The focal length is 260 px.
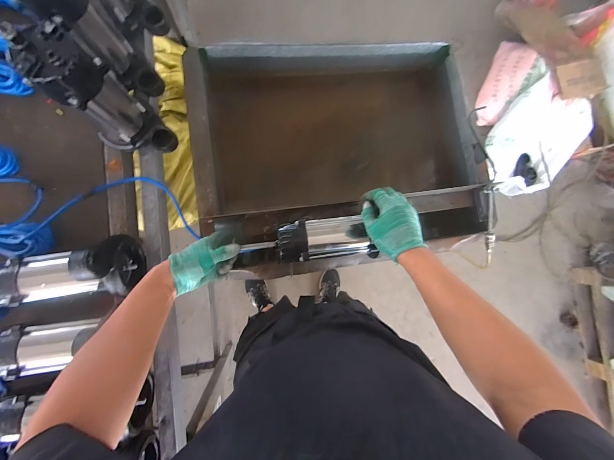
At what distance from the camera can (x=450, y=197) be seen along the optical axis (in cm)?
69.3

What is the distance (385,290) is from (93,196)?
1.319 m

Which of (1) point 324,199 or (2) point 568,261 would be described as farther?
(2) point 568,261

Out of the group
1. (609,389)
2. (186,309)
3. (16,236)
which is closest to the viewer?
(16,236)

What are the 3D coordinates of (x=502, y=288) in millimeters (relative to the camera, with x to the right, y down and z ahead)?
(1228, 370, 1635)

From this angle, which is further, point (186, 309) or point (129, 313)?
point (186, 309)

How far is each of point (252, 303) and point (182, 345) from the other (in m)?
0.379

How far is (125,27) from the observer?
559 mm

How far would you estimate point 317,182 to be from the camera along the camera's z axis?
838mm

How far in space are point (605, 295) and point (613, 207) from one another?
1.937 ft

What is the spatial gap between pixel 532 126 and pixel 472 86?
0.460 metres

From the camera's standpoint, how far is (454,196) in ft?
2.268

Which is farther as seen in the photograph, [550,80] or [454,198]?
[550,80]

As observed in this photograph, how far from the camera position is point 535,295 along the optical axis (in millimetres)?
1545

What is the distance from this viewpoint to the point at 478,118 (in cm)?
156.2

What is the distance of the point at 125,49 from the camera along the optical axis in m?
0.545

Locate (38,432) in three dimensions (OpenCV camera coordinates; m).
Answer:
(-0.270, 0.204, 0.263)

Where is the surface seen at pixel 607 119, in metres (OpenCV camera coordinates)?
(1.664, -0.615, 1.443)

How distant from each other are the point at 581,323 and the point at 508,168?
0.999m

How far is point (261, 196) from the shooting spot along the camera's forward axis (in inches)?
30.73

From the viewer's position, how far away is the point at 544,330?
1551 millimetres

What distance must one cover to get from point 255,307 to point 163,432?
0.767 meters

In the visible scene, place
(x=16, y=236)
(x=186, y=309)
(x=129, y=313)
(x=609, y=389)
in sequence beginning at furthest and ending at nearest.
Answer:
(x=609, y=389) > (x=186, y=309) > (x=16, y=236) > (x=129, y=313)
